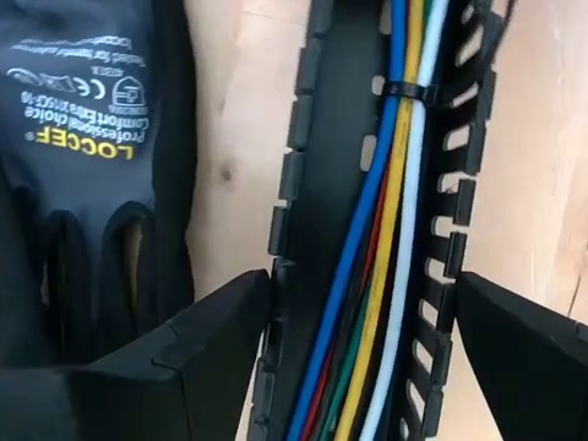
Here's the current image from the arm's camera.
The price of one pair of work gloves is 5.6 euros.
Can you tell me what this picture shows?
A black slotted duct holding a bundle of colourful wires lies on a wooden surface beside a dark work glove, with black gripper fingers on either side of the duct.
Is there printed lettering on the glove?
Yes, the glove has lettering printed on it.
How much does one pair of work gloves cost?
One pair of work gloves costs 5.6 euros.
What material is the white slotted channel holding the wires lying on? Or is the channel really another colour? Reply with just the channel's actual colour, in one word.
Black
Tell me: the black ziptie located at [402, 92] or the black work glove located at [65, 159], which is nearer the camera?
black ziptie
